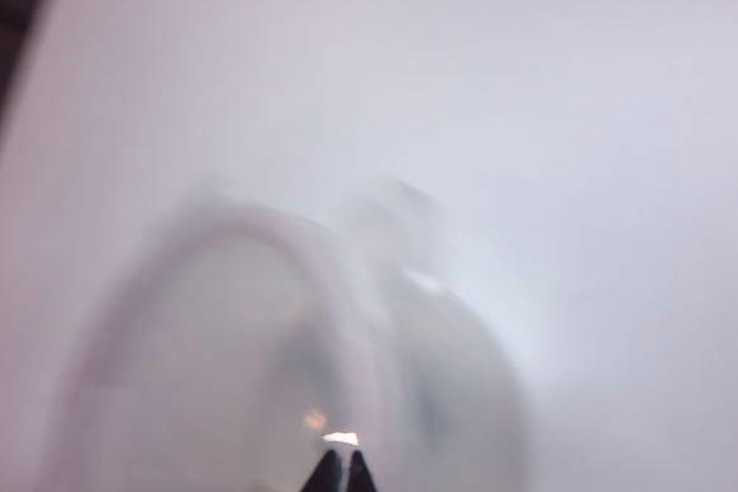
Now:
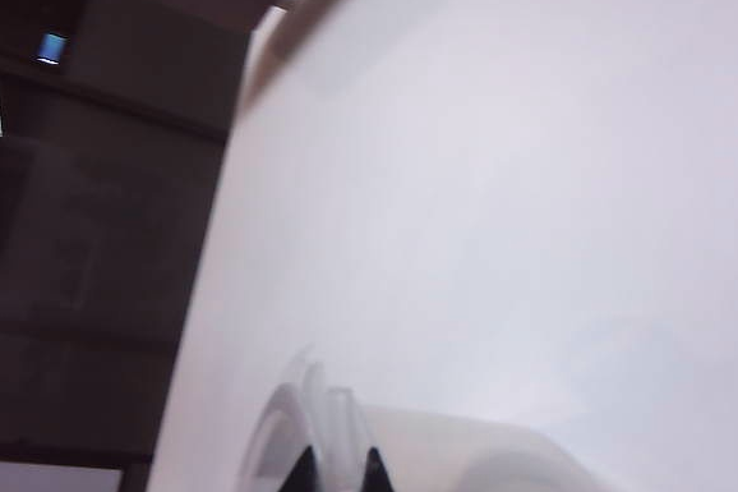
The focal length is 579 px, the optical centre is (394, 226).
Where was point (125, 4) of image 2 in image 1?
out of view
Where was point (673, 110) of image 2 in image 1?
out of view
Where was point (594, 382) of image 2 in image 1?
[459, 195]
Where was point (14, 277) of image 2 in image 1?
out of view
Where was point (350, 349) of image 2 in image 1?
[220, 200]
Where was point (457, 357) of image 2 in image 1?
[336, 192]
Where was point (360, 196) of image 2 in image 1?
[238, 58]
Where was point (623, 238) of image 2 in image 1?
[495, 84]
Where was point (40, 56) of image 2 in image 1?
out of view
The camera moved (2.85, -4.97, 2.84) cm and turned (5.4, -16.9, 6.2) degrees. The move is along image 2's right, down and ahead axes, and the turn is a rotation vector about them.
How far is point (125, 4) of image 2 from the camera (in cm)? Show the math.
Match in image 1: out of view, so can't triangulate
Depth by eye ≈ 290.2 cm
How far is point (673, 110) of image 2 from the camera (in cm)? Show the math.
Match in image 1: out of view, so can't triangulate
Depth by eye ≈ 19.6 cm
